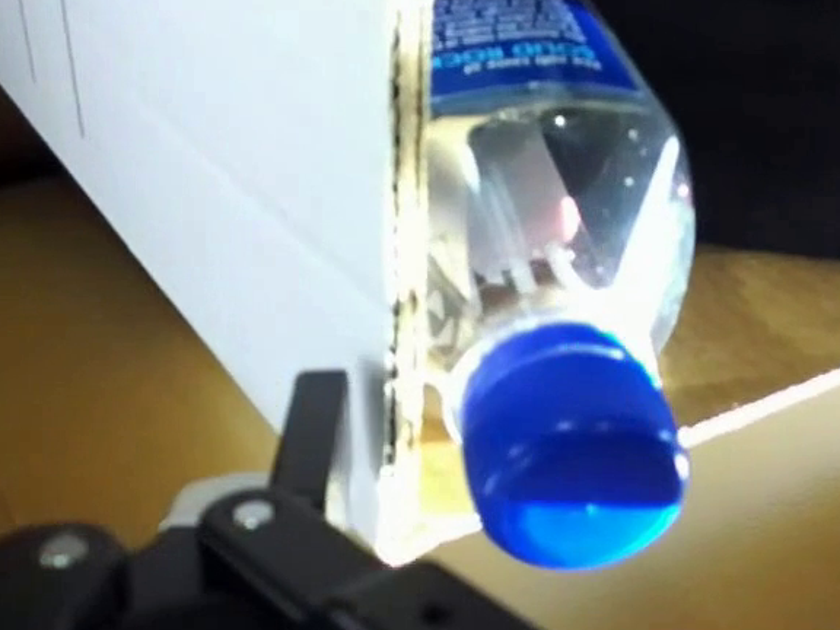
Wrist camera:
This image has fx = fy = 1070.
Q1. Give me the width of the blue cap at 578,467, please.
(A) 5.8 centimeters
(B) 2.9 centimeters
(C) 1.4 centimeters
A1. B

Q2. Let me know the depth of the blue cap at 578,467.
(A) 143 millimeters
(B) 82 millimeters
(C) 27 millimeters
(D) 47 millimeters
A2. A

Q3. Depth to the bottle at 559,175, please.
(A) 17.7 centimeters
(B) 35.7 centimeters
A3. A

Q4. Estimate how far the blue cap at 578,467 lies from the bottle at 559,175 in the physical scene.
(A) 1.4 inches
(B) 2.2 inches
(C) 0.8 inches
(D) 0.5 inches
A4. B

